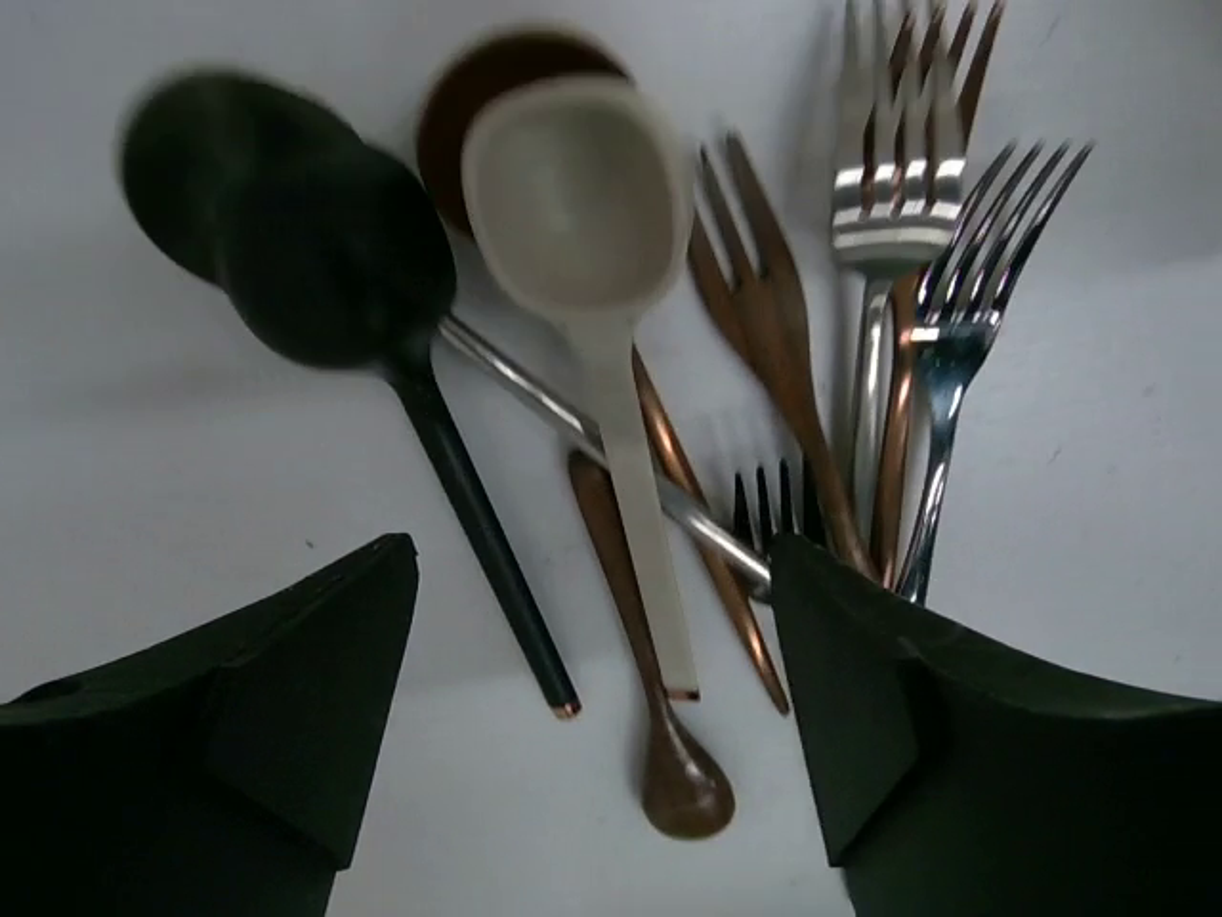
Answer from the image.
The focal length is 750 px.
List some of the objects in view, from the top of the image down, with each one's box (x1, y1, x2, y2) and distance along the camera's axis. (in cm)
- silver metal fork: [831, 0, 1001, 535], 15.7 cm
- brown wooden fork: [871, 0, 1004, 588], 20.1 cm
- brown wooden spoon: [416, 25, 790, 714], 14.3 cm
- black spoon: [120, 71, 580, 718], 14.3 cm
- white plastic spoon: [462, 76, 699, 697], 15.6 cm
- brown wooden fork: [689, 134, 876, 579], 18.5 cm
- silver metal fork: [897, 143, 1092, 604], 18.7 cm
- small wooden spoon: [569, 453, 735, 841], 25.2 cm
- black fork: [731, 458, 827, 556], 21.5 cm

